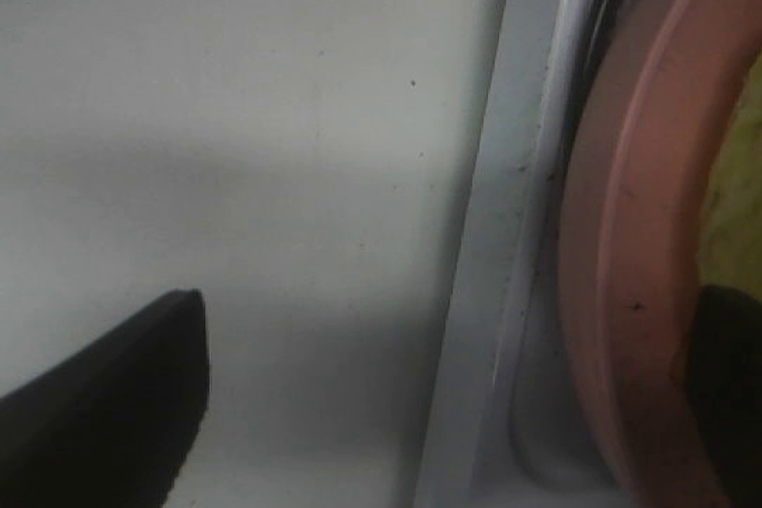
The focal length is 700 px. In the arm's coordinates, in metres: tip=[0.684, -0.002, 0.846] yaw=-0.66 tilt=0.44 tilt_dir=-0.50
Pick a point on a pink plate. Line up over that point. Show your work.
Pink plate: at (633, 270)
Spot straight below the gripper: (302, 176)
Error right in the picture ≈ 0.073 m
Error up in the picture ≈ -0.018 m
Picture right, in the arm's axes = (cos(yaw), sin(yaw)) = (cos(-0.66), sin(-0.66)) = (0.790, -0.613)
Picture up, in the arm's axes = (-sin(yaw), cos(yaw)) = (0.613, 0.790)
Move = error right × picture right + error up × picture up = 0.073 × (0.790, -0.613) + (-0.018) × (0.613, 0.790) = (0.047, -0.059) m
New position = tip + move = (0.684, -0.002) + (0.047, -0.059) = (0.731, -0.061) m
Distance to move = √(0.047² + (-0.059)²) = 0.075 m
Lined up before the move (within 0.02 m)? 0.075 ≥ 0.02, so no
